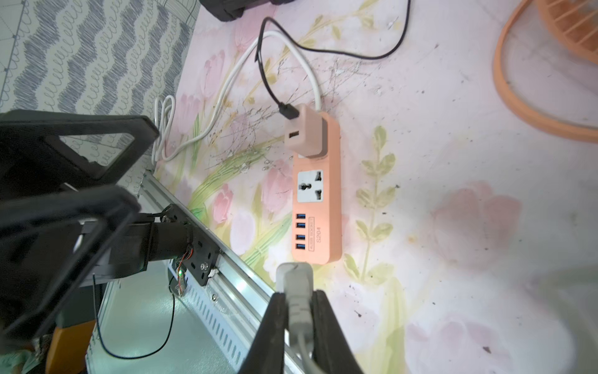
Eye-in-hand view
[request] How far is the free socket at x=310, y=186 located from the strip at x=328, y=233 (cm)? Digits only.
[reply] 5.4
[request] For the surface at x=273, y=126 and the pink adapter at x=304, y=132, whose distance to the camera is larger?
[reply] surface at x=273, y=126
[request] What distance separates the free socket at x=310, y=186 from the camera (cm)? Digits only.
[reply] 24.2
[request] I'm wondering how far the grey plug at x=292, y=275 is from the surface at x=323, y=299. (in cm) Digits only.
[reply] 2.1
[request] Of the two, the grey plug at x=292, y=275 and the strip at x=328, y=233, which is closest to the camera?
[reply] grey plug
